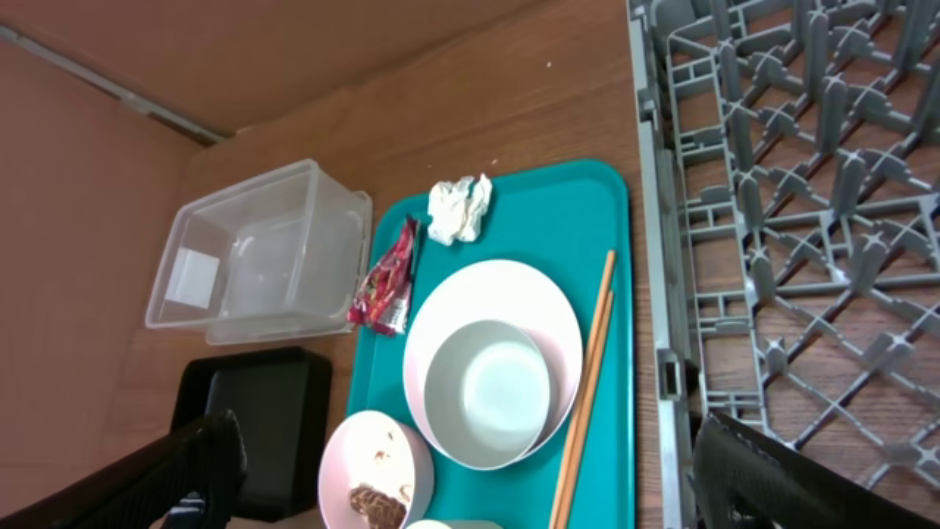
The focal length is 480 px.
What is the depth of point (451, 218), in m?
0.50
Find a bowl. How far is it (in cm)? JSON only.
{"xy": [488, 391], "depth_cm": 44.0}
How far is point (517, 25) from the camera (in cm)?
58.5
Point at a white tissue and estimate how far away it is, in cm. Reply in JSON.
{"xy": [458, 206], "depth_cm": 49.0}
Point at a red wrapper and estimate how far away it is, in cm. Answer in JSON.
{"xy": [384, 288], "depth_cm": 51.4}
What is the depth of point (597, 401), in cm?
38.7
